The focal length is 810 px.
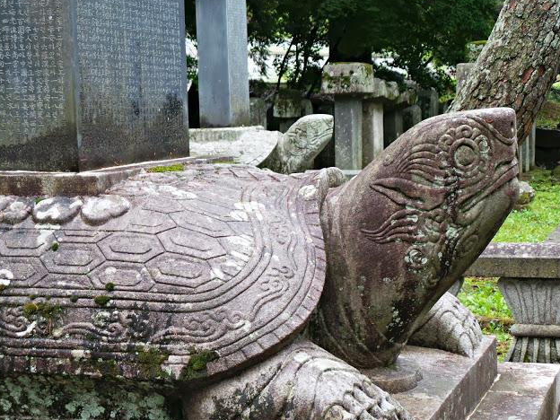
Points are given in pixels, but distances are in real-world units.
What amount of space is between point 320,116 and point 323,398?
6339 mm

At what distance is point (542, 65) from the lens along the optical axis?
15.1ft

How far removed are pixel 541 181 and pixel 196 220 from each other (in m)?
11.6

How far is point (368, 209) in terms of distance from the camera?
2.77 m

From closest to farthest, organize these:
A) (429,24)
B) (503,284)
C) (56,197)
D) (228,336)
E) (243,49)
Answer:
1. (228,336)
2. (56,197)
3. (503,284)
4. (243,49)
5. (429,24)

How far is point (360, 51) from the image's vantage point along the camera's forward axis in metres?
13.8

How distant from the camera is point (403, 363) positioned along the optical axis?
124 inches

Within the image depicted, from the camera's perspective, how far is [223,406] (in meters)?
2.46

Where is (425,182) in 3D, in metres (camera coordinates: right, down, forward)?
(0.48, -0.09, 2.67)

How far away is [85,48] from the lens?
3.03m

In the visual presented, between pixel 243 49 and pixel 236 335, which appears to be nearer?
pixel 236 335

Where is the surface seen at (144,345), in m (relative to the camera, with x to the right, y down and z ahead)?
(-0.41, 0.41, 2.45)

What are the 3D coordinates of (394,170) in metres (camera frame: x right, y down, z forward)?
(0.39, -0.13, 2.72)

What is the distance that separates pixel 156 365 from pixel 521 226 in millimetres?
7408

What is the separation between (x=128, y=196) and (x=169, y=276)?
0.45m

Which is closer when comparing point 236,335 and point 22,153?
point 236,335

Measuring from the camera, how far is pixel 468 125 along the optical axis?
2.64 m

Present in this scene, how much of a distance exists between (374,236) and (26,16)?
60.3 inches

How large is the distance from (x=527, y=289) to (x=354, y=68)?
6832mm

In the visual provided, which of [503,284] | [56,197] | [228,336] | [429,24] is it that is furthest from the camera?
[429,24]

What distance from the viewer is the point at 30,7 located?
9.85ft

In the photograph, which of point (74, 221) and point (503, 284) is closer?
point (74, 221)

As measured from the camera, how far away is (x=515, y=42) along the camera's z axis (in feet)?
15.3
